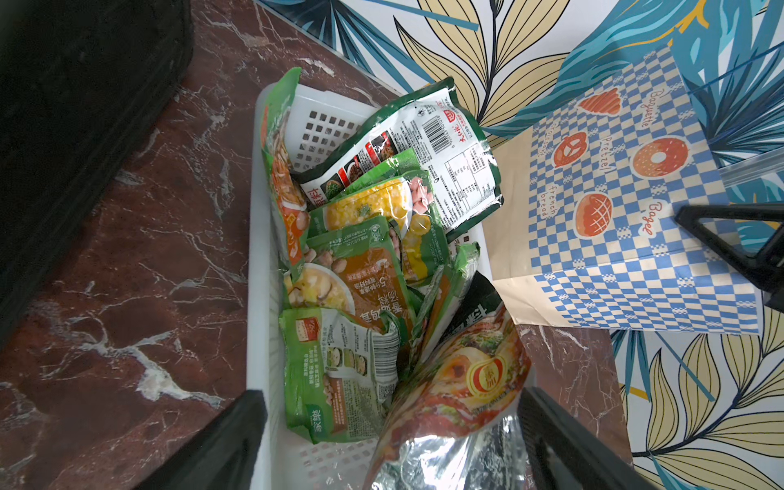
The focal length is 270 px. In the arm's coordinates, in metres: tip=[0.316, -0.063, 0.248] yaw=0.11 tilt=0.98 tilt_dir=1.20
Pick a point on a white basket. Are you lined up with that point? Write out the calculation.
White basket: at (295, 465)
Spot straight below the gripper: (259, 370)
Offset right in the image ≈ 0.034 m
Offset up in the image ≈ -0.071 m
Image right, in the arm's axes = (cos(yaw), sin(yaw)) = (cos(0.11), sin(0.11)) = (0.994, 0.110)
Image up, in the arm's axes = (-sin(yaw), cos(yaw)) = (-0.110, 0.994)
Move = offset right * image right + offset up * image up = 0.034 * (0.994, 0.110) + (-0.071) * (-0.110, 0.994) = (0.042, -0.067) m
New position = tip + move = (0.316, -0.063) + (0.042, -0.067) = (0.358, -0.130) m
Distance to move = sqrt(0.042^2 + (-0.067)^2) = 0.079 m
Lined up (within 0.02 m)? 0.079 >= 0.02, so no
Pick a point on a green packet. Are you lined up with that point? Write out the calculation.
Green packet: at (341, 354)
Spot straight below the gripper: (259, 370)
Offset right in the image ≈ 0.059 m
Offset up in the image ≈ 0.015 m
Image right, in the arm's axes = (cos(yaw), sin(yaw)) = (cos(0.11), sin(0.11)) = (0.994, 0.110)
Image up, in the arm's axes = (-sin(yaw), cos(yaw)) = (-0.110, 0.994)
Move = offset right * image right + offset up * image up = 0.059 * (0.994, 0.110) + 0.015 * (-0.110, 0.994) = (0.057, 0.021) m
New position = tip + move = (0.316, -0.063) + (0.057, 0.021) = (0.373, -0.042) m
Distance to move = sqrt(0.057^2 + 0.021^2) = 0.061 m
Lined up (within 0.02 m)? 0.061 >= 0.02, so no
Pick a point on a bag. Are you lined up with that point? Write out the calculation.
Bag: at (594, 259)
Spot straight below the gripper: (259, 370)
Offset right in the image ≈ 0.257 m
Offset up in the image ≈ 0.098 m
Image right, in the arm's axes = (cos(yaw), sin(yaw)) = (cos(0.11), sin(0.11)) = (0.994, 0.110)
Image up, in the arm's axes = (-sin(yaw), cos(yaw)) = (-0.110, 0.994)
Move = offset right * image right + offset up * image up = 0.257 * (0.994, 0.110) + 0.098 * (-0.110, 0.994) = (0.245, 0.126) m
New position = tip + move = (0.316, -0.063) + (0.245, 0.126) = (0.561, 0.063) m
Distance to move = sqrt(0.245^2 + 0.126^2) = 0.276 m
Lined up (within 0.02 m)? 0.276 >= 0.02, so no
